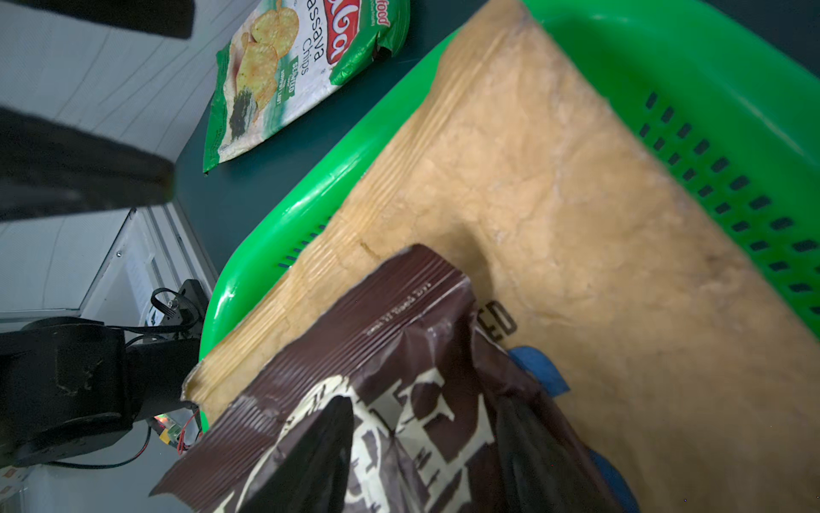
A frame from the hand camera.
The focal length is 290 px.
For the green basket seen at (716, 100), what's the left/right correction for the gripper (centimeters)? Right 9.2 centimeters
Vertically, in the gripper's view, how far is the green basket from the jaws' center line (centimeters)? Up 8.7 centimeters
I'm aiming for the tan bag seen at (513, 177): left or right from here? Right
How much more forward travel do the fingers need to be level with the tan bag (centimeters)? 2.8 centimeters
Along the tool's pointing axis, how far past the tip is the green basket (centimeters)? 3.8 centimeters
